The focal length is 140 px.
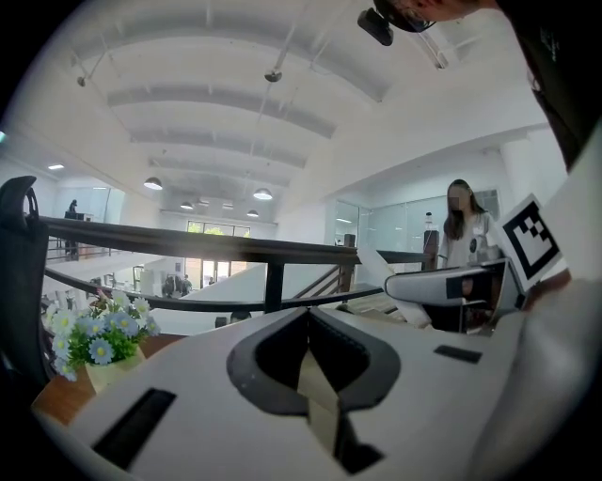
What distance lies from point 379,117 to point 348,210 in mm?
2648

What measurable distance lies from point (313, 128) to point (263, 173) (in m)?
2.606

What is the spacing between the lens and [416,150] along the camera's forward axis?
1300 millimetres

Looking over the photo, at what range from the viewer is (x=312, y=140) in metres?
3.208

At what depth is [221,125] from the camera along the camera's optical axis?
8.456 feet

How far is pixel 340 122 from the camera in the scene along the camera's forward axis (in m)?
2.569

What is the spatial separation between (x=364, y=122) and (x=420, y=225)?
2.647 metres

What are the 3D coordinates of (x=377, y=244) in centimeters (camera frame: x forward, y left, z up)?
(398.3, -222.1, -13.8)

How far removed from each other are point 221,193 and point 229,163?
169.1 centimetres

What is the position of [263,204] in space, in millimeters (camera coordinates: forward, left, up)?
(6114, 1774, 1605)

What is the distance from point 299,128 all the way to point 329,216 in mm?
2298

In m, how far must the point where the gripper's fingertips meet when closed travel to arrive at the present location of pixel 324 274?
2.306

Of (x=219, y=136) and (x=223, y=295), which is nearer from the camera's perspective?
(x=223, y=295)

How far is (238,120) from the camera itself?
2.512 m

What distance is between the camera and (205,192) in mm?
5010

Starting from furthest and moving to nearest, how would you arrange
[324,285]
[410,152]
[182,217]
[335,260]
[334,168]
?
[182,217], [334,168], [324,285], [410,152], [335,260]

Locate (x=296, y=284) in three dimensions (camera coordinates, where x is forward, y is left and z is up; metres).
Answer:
(2.081, 0.103, -0.665)

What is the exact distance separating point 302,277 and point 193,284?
6384mm

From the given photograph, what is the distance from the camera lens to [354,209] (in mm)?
4196

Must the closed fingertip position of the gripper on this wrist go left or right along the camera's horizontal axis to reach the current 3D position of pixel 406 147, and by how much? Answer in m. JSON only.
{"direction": "right", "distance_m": 1.329}

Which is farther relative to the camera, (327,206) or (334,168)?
(327,206)

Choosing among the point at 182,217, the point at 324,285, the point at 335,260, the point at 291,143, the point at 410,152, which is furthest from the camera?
the point at 182,217

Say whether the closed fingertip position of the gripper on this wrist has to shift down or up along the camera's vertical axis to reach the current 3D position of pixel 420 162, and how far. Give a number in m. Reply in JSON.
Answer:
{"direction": "up", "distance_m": 1.053}

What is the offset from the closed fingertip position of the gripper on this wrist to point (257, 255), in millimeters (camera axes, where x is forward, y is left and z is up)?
(326, 154, 6)

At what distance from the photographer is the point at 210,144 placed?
300.2cm

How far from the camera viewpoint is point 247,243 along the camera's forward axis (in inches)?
16.51

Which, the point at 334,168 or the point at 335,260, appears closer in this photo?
the point at 335,260
